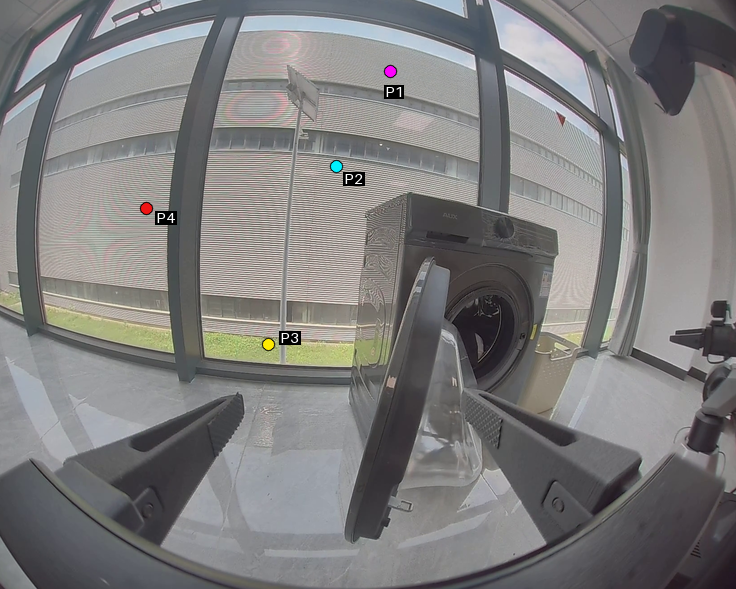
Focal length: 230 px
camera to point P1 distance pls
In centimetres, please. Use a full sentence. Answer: Looking through the camera, point P1 is about 92.2 cm away.
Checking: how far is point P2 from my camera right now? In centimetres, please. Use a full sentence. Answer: In camera coordinates, point P2 has a depth of 99.4 cm.
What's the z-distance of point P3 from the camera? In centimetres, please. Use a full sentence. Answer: Point P3 has a depth from the camera of 111.8 cm.
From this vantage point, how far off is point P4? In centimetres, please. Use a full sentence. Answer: Point P4 lies at roughly 81.5 cm from the camera.
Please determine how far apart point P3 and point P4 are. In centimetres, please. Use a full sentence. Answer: Point P4 lies at a distance from point P3 of about 95.3 cm.
